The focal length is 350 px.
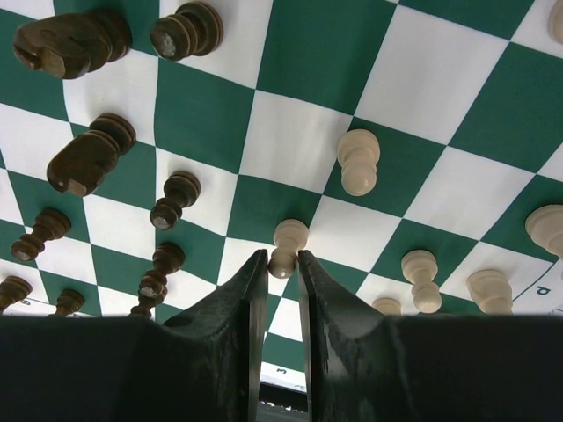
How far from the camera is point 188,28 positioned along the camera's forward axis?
0.319 ft

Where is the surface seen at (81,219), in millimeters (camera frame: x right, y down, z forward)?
(-107, 2, 179)

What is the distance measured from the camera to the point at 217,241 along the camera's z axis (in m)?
0.174

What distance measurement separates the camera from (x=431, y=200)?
14.4 cm

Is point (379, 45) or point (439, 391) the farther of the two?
point (379, 45)

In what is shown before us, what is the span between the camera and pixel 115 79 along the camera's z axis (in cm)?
13.0

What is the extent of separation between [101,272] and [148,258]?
0.124 ft

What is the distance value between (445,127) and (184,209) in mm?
118

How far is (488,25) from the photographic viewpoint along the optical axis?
0.104 m

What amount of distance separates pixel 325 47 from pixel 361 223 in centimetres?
7.7

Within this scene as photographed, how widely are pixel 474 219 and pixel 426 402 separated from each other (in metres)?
0.136

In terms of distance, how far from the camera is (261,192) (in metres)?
0.152

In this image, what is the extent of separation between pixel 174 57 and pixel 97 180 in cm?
5.5

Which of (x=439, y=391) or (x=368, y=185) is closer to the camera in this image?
(x=439, y=391)

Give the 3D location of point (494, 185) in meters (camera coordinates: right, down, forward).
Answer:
(0.083, -0.012, 0.136)

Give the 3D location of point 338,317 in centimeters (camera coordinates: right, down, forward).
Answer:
(1.2, 2.3, 7.6)

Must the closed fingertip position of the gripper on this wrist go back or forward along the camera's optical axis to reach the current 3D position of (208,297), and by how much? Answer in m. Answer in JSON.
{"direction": "back", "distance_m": 0.055}

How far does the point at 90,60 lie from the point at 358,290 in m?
0.154

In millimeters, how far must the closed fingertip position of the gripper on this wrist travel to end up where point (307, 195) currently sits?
30

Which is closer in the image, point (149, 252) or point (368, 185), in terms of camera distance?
point (368, 185)

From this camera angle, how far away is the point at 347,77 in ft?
0.389

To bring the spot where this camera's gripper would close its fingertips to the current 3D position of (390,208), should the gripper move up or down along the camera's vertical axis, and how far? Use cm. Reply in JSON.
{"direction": "up", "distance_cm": 2.2}

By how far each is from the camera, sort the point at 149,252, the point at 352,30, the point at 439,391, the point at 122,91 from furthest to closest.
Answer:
the point at 149,252
the point at 122,91
the point at 352,30
the point at 439,391

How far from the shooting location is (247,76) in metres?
0.122

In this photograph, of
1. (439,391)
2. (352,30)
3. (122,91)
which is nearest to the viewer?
(439,391)

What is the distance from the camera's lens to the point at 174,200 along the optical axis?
142 mm

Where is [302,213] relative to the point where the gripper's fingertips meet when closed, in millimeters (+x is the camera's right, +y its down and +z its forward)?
(10, -20, 8)
